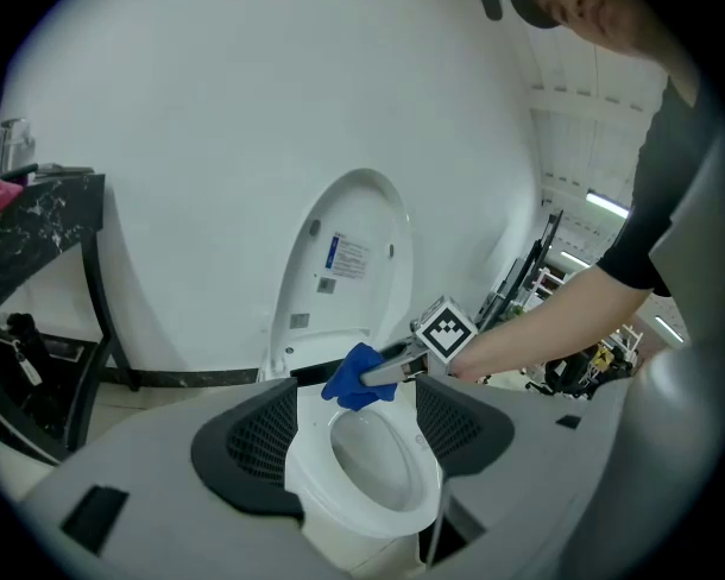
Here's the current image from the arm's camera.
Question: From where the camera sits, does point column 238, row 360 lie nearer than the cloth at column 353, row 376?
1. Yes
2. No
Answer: 2

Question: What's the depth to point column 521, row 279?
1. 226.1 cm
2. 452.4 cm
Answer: 1

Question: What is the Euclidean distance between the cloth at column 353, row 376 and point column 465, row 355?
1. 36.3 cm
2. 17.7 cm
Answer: 2

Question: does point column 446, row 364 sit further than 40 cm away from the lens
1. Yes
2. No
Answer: 2

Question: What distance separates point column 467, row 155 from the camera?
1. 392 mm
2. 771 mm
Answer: 2

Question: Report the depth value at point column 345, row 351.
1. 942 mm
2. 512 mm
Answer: 2

